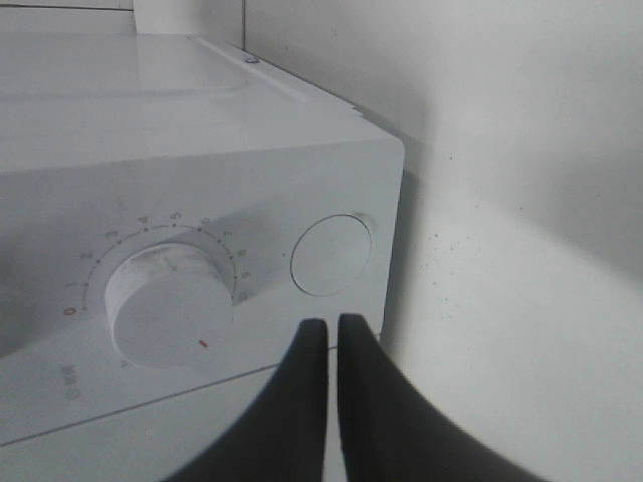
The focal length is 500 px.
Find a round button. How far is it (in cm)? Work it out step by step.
Pixel: (331, 254)
Edges: (298, 287), (362, 223)
Apparent span = √((362 − 298)² + (287 − 223)²) = 91 px
Physical span ≈ 3.4 cm
Depth = focal length × physical span ÷ apparent span = 500 × 3.4 ÷ 91 = 18.7 cm
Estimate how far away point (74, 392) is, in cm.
16.9
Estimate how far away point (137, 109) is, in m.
0.185
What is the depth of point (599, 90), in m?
0.135
